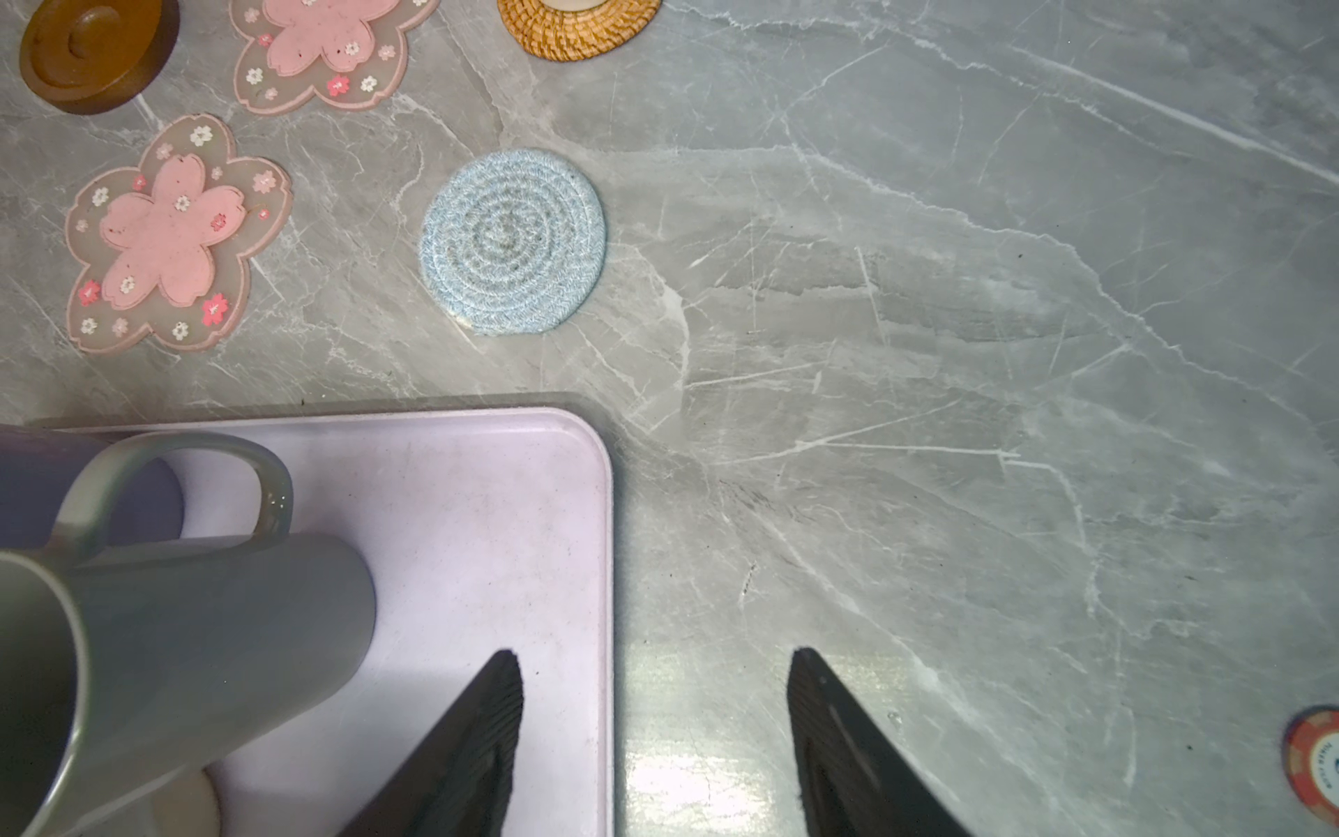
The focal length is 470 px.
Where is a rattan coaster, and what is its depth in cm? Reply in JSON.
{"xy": [560, 36], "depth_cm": 28.4}
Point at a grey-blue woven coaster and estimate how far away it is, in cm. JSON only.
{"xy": [513, 224], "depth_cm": 26.1}
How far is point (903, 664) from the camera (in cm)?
20.4
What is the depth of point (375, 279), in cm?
27.1
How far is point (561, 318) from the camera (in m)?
0.248
